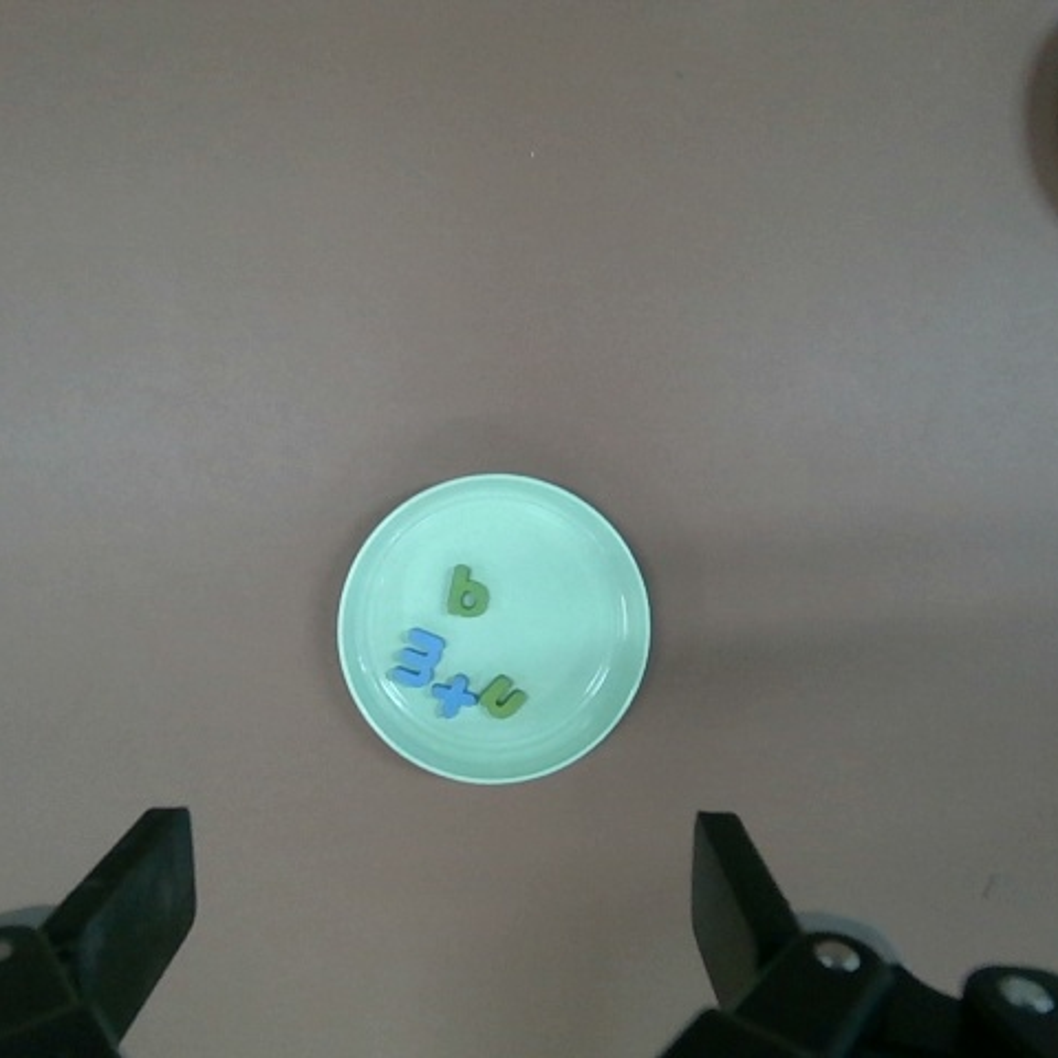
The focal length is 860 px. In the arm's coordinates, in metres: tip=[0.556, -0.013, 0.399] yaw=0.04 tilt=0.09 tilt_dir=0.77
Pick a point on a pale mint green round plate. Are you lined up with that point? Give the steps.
Pale mint green round plate: pixel (497, 611)
Spot straight below the gripper: (442, 616)
Gap right in the picture ≈ 0.036 m
Gap up in the picture ≈ 0.003 m
Picture right, in the arm's axes = (cos(yaw), sin(yaw)) = (cos(0.04), sin(0.04)) = (0.999, 0.040)
Picture up, in the arm's axes = (-sin(yaw), cos(yaw)) = (-0.040, 0.999)
Move = gap right × picture right + gap up × picture up = 0.036 × (0.999, 0.040) + 0.003 × (-0.040, 0.999) = (0.036, 0.004) m
Target = tip + move = (0.556, -0.013) + (0.036, 0.004) = (0.592, -0.009) m
Distance to move = √(0.036² + 0.004²) = 0.036 m
Lined up (within 0.02 m)? 0.036 ≥ 0.02, so no
